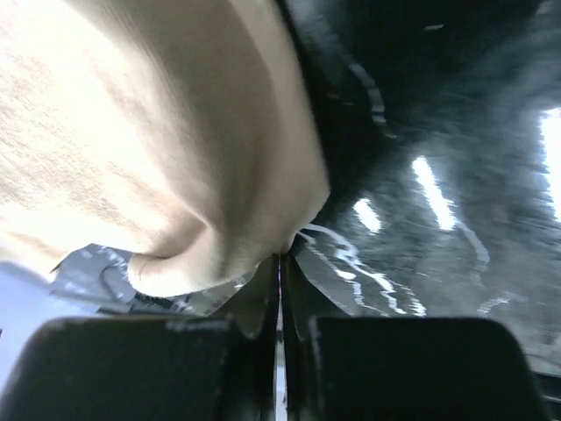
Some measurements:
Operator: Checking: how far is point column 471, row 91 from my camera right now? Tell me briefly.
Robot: Around 62 millimetres.
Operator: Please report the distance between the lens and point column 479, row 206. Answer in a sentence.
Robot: The camera is 86 millimetres from point column 479, row 206.
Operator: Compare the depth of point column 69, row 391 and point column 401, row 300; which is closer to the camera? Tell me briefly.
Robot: point column 69, row 391
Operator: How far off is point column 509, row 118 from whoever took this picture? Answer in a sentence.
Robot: The depth is 64 millimetres.
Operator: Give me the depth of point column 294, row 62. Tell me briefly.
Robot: Roughly 68 millimetres.
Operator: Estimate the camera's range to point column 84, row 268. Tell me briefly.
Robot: About 337 millimetres from the camera.
